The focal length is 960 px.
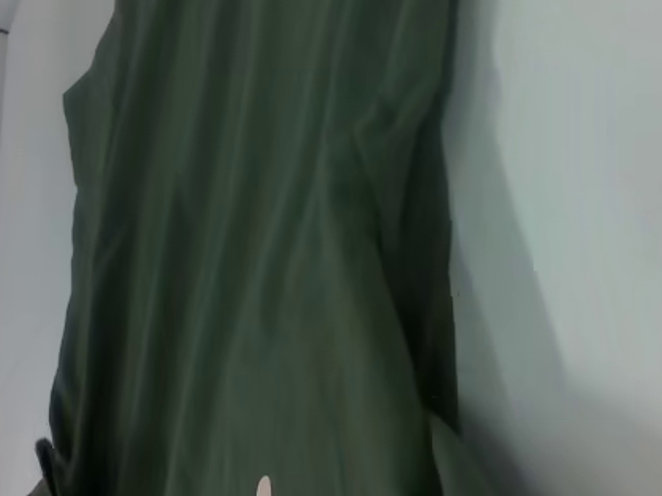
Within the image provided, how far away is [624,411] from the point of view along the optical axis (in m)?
0.22

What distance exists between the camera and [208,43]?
20.37 inches

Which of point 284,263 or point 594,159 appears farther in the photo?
point 284,263

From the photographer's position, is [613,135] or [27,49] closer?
[613,135]

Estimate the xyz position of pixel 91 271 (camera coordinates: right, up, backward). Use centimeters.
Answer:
(-15.2, -1.5, -61.2)

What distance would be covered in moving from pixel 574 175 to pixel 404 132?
0.278 feet

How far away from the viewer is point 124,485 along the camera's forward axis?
490 mm

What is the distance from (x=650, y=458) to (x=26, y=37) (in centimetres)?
111.0

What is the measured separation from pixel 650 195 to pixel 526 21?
0.08 metres

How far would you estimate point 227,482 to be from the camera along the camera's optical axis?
404 mm

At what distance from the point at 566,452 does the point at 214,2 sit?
1.194 ft

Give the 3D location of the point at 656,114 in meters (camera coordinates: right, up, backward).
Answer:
(0.078, 0.032, -0.231)

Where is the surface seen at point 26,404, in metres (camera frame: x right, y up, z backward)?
(-0.256, -0.132, -0.812)

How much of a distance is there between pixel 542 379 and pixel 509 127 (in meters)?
0.08

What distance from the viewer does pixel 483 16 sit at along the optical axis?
1.000 feet

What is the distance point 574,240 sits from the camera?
0.816 ft

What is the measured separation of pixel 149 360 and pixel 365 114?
0.21 metres

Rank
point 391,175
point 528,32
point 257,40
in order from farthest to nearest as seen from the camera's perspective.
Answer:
point 257,40, point 391,175, point 528,32

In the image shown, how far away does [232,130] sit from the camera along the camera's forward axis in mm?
477

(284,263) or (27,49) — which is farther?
(27,49)

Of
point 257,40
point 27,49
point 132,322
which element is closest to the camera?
point 257,40

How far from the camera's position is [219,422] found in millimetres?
421

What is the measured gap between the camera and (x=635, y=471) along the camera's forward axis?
0.22 m
